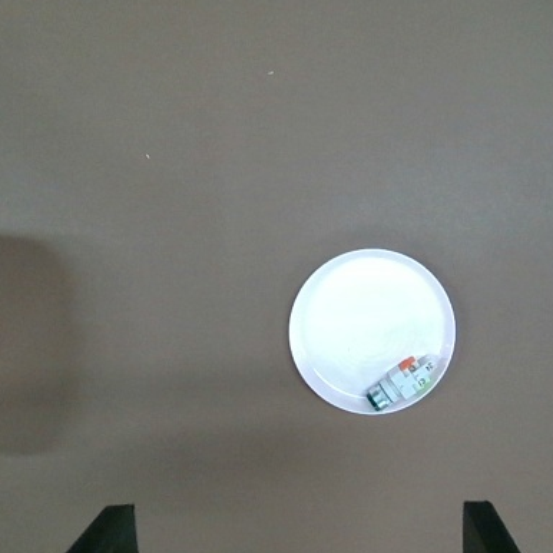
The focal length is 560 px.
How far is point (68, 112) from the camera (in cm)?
62.8
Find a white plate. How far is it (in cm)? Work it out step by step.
Position in the image: (373, 308)
Endpoints: (290, 331), (454, 331)
Size in the image = 454 - 290 = 164 px
True size ≈ 18.4 cm
Depth = focal length · true size / size in the image = 560 · 18.4 / 164 = 62.8 cm
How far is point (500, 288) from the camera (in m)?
0.627
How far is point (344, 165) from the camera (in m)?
0.624
